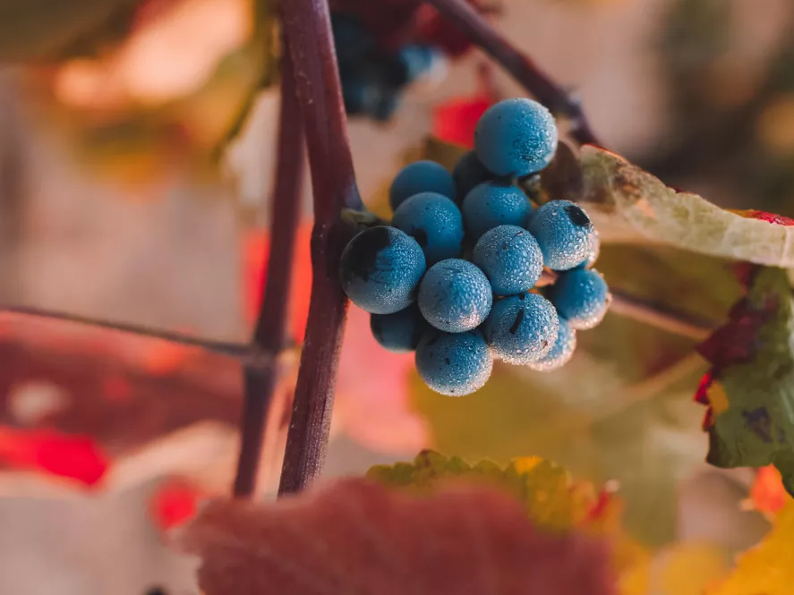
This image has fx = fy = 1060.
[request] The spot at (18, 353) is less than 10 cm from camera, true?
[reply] nope
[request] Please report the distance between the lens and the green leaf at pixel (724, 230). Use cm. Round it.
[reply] 18 cm
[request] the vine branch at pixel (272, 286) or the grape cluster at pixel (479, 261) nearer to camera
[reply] the grape cluster
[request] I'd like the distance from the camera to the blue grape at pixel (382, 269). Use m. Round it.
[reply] 0.16 m
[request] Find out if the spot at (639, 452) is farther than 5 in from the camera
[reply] yep
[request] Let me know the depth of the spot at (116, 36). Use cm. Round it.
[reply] 29 cm
